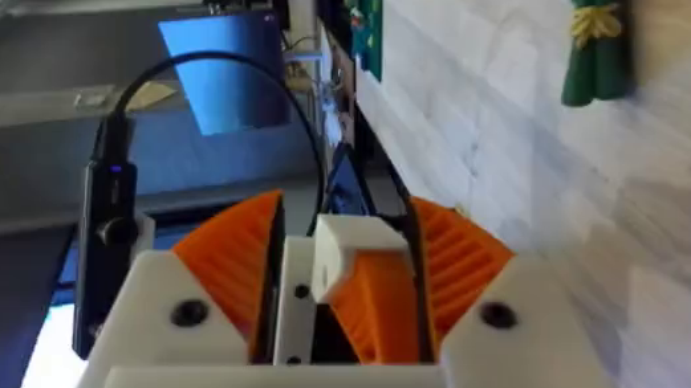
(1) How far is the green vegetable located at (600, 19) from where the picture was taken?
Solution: Approximately 24.9 centimeters.
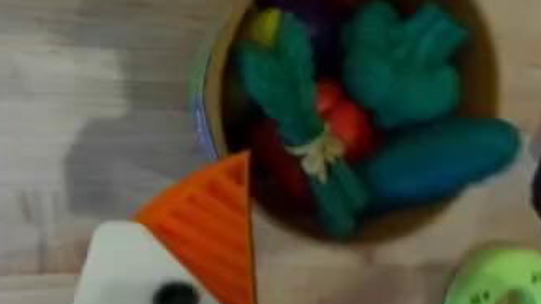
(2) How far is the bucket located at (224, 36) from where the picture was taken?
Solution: Approximately 23.5 centimeters.
